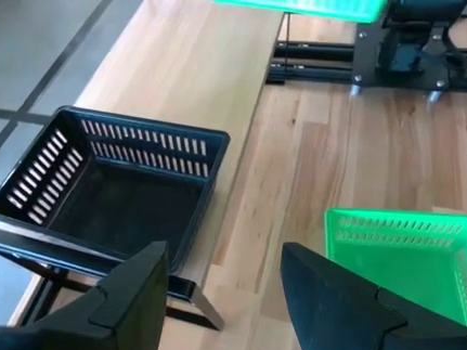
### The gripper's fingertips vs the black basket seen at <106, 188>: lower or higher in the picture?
In the picture, the gripper's fingertips appear lower than the black basket seen at <106, 188>.

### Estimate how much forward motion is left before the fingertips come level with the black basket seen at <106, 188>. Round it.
The along-axis distance from the fingertips to the black basket seen at <106, 188> works out to 20 centimetres.

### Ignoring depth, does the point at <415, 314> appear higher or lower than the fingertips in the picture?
The point at <415, 314> is lower in the picture.

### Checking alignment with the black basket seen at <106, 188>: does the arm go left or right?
With the gripper as reference, the black basket seen at <106, 188> sits to the left.

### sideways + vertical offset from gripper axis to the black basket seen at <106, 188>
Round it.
Aligning the claw with the black basket seen at <106, 188> in the gripper's frame takes 9 centimetres left and 4 centimetres down.

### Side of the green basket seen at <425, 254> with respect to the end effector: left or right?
The green basket seen at <425, 254> lies to the gripper's right.

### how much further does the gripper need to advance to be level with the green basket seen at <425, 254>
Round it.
The axial distance from the jaws to the green basket seen at <425, 254> is 24 centimetres.

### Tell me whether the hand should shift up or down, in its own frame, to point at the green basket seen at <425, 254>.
In gripper coordinates, the vertical direction toward the green basket seen at <425, 254> is down.

